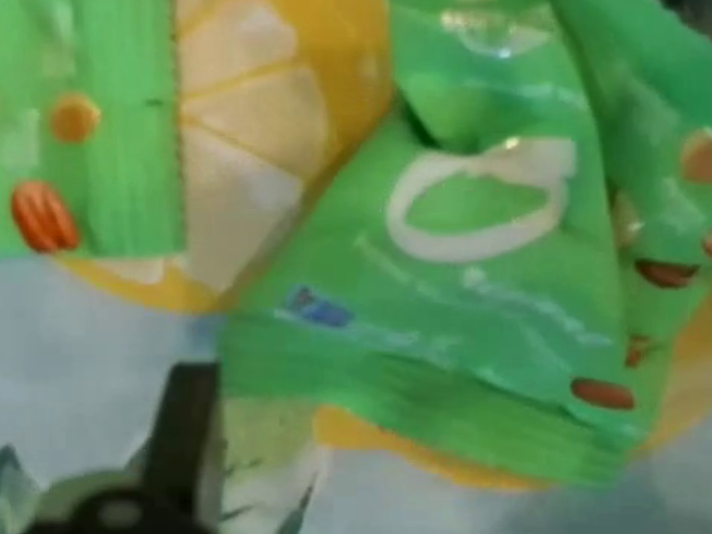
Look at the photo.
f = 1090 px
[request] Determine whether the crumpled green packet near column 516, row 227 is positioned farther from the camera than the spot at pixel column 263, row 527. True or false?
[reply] False
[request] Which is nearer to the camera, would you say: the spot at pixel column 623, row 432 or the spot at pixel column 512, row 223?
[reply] The spot at pixel column 512, row 223
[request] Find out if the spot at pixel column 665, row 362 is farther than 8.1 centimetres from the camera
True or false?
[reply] True
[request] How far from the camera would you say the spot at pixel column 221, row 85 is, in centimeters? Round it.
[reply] 18 centimetres
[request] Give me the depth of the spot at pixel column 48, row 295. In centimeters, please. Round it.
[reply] 19 centimetres
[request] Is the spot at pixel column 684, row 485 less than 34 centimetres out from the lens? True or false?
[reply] True
